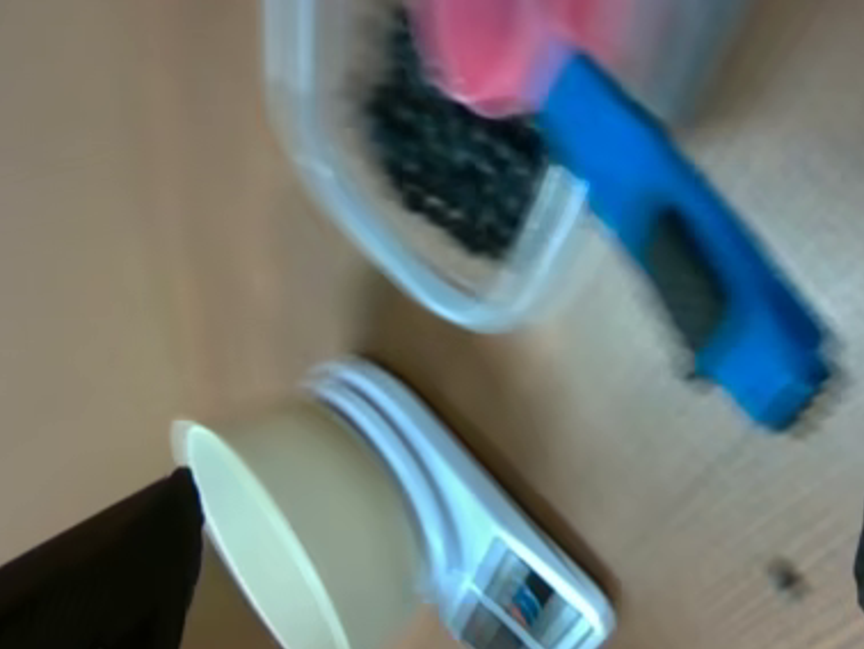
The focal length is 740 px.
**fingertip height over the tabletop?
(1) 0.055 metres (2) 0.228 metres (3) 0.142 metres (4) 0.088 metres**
(3)

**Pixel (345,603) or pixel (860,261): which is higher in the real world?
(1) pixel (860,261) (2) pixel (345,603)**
(2)

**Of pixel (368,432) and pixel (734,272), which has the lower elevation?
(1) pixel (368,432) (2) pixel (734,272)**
(1)

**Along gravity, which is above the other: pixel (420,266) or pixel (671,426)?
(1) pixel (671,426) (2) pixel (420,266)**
(2)

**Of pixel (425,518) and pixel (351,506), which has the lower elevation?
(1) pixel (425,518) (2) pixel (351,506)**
(1)

